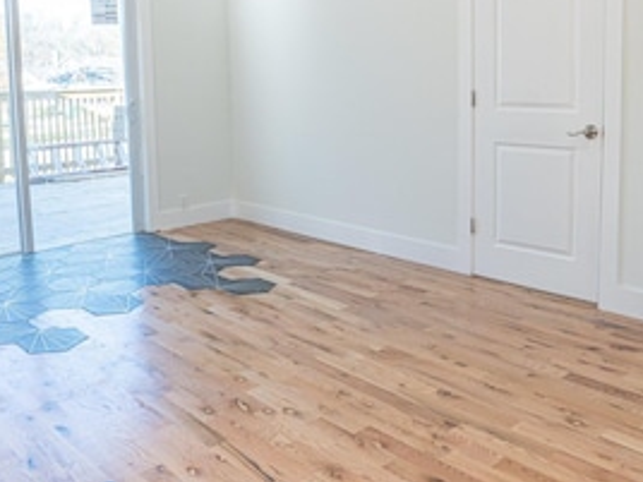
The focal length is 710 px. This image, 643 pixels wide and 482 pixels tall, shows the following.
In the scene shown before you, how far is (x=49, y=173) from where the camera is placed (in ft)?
17.2

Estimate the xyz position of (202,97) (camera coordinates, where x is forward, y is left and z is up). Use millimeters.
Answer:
(5826, 1009, 1223)

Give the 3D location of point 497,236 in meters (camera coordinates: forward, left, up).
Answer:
(4.36, -1.04, 0.05)

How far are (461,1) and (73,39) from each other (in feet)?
9.44

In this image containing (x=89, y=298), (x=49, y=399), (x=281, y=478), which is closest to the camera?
(x=281, y=478)

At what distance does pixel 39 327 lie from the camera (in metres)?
3.73

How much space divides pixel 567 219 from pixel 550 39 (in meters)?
0.99

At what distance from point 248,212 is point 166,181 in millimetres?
780

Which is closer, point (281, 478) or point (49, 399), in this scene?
point (281, 478)

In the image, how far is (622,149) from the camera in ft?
12.2

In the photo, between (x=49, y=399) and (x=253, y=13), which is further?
(x=253, y=13)

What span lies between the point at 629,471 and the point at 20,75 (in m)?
4.38

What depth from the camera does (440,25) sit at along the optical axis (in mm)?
4336

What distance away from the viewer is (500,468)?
2.50m

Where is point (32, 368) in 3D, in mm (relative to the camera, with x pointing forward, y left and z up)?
(3242, 1315, -560)

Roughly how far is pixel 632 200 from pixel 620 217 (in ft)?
0.36

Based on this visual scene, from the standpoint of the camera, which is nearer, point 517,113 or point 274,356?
point 274,356

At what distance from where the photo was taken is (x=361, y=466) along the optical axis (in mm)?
2504

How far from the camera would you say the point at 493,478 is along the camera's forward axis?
8.02 ft

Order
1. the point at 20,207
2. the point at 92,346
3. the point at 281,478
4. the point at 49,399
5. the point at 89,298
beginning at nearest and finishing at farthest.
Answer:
1. the point at 281,478
2. the point at 49,399
3. the point at 92,346
4. the point at 89,298
5. the point at 20,207

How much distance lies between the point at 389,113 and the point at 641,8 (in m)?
1.72

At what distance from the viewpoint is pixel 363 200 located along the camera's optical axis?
5.11 meters

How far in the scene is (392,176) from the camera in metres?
4.86
